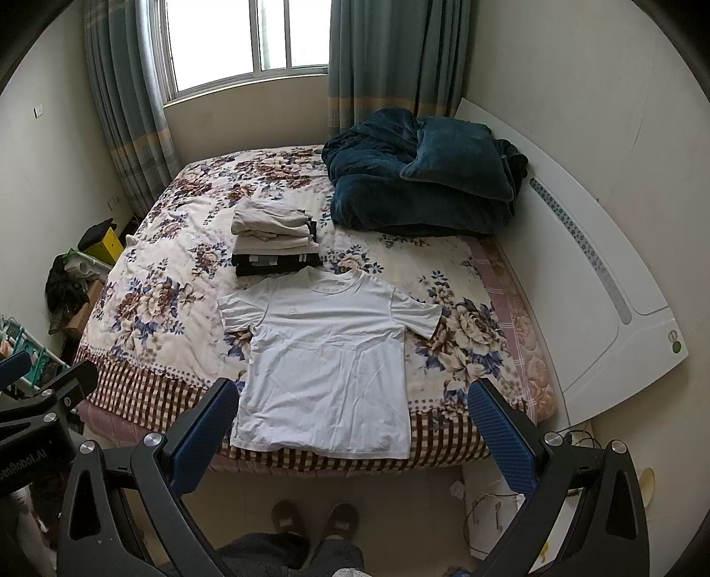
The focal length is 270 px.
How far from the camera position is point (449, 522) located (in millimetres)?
776
